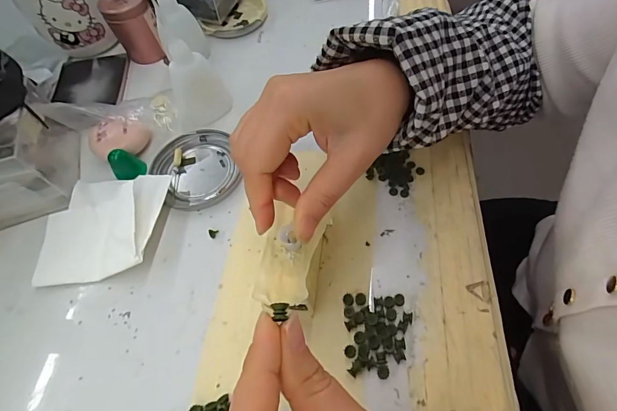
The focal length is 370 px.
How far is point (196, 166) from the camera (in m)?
0.32
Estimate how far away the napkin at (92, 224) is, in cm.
28.6
